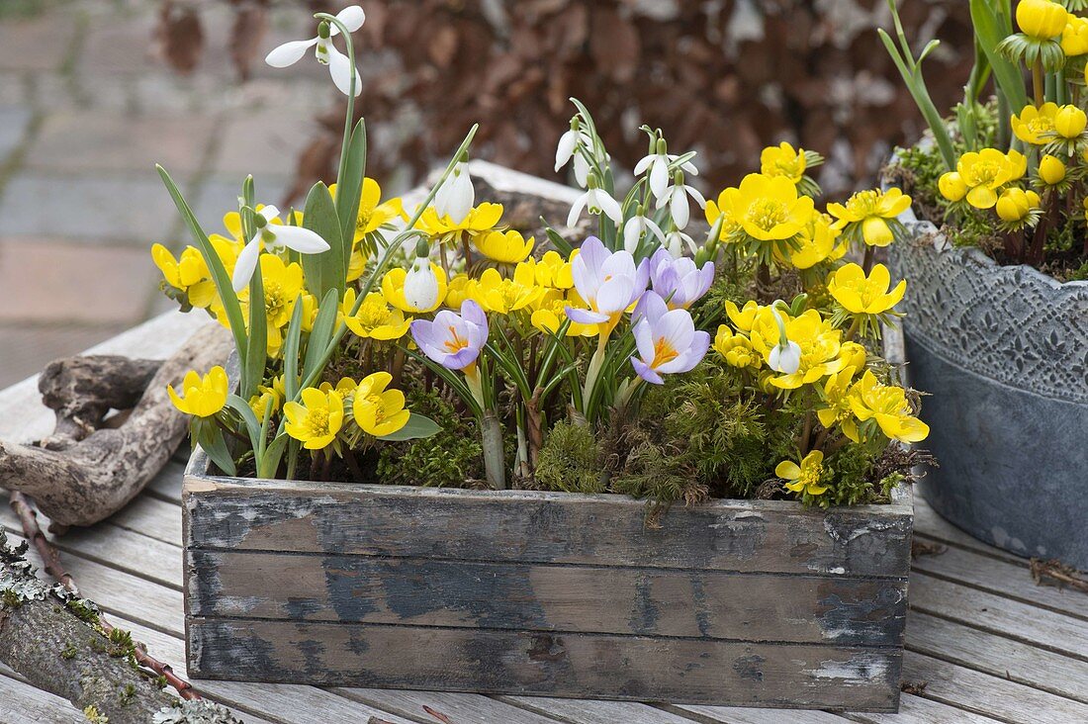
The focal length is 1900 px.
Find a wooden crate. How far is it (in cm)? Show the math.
Pixel: (547, 593)
Edge pixels: (188, 577), (901, 609)
Span in pixels = sqrt((901 - 188)**2 + (609 - 577)**2) = 714 px
Real span ~ 29.8 cm
Depth = focal length * real span / span in pixels = 1900 * 29.8 / 714 = 79.3 cm
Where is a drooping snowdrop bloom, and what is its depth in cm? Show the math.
Pixel: (324, 50)
Edge pixels: (269, 64), (366, 19)
Span in pixels = sqrt((366 - 269)**2 + (64 - 19)**2) = 107 px
Real span ~ 4.4 cm
Depth = focal length * real span / span in pixels = 1900 * 4.4 / 107 = 78.1 cm
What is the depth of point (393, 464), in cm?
81.6
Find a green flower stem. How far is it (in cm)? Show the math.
Pixel: (351, 89)
Edge pixels: (334, 15), (343, 179)
Span in pixels = sqrt((343 - 334)**2 + (179 - 15)**2) = 164 px
Real span ~ 6.7 cm
Depth = focal length * real span / span in pixels = 1900 * 6.7 / 164 = 77.6 cm
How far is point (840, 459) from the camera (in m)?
0.77
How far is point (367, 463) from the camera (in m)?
0.83
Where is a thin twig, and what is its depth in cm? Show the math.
Pixel: (69, 585)
Edge pixels: (9, 499), (185, 698)
Span in pixels = sqrt((185 - 9)**2 + (698 - 499)**2) = 266 px
Real span ~ 12.4 cm
Depth = focal length * real span / span in pixels = 1900 * 12.4 / 266 = 88.6 cm
